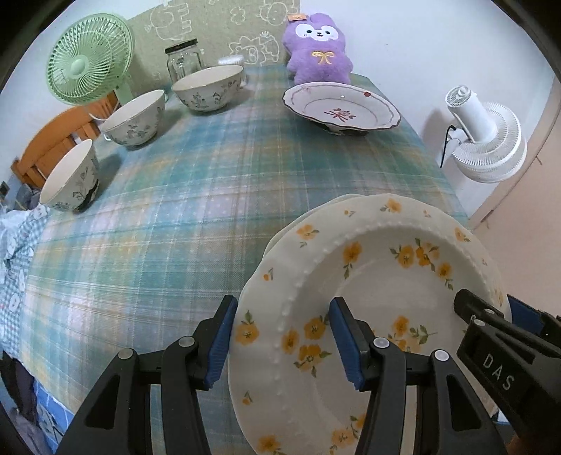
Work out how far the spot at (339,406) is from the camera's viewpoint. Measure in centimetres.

9.6 cm

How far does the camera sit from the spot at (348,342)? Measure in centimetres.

8.0 cm

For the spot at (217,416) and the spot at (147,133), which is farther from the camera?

the spot at (147,133)

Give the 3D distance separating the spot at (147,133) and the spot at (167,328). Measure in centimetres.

29.5 cm

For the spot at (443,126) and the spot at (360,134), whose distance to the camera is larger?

the spot at (443,126)

